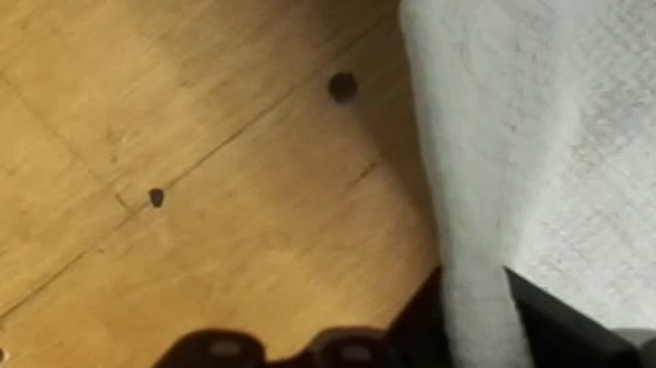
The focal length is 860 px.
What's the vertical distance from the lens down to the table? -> The camera is at 24.8 centimeters.
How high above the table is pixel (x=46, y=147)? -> It's 0.0 centimeters up.
